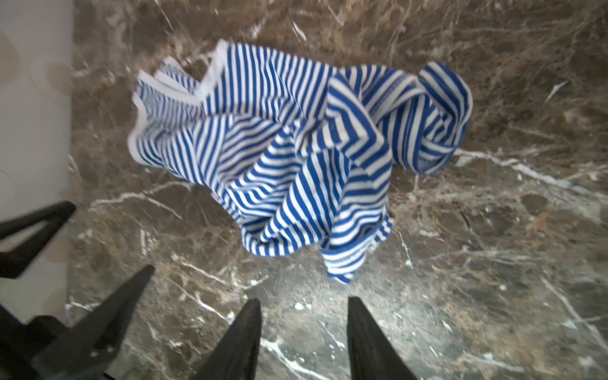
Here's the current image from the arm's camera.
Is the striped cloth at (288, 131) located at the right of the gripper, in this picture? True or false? false
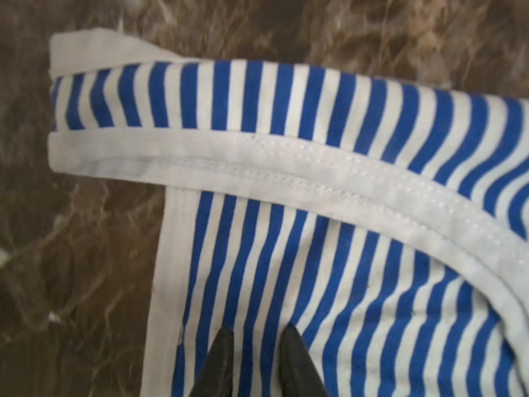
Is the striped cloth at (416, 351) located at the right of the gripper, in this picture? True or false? true
